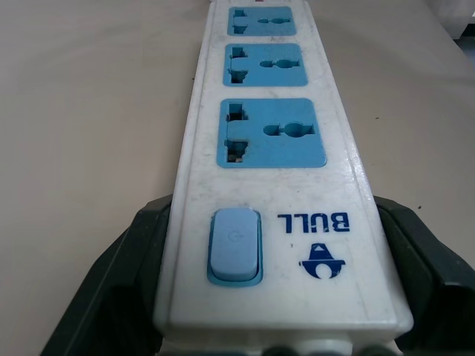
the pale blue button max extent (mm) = 17
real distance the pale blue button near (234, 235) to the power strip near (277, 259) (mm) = 11
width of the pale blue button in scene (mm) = 11
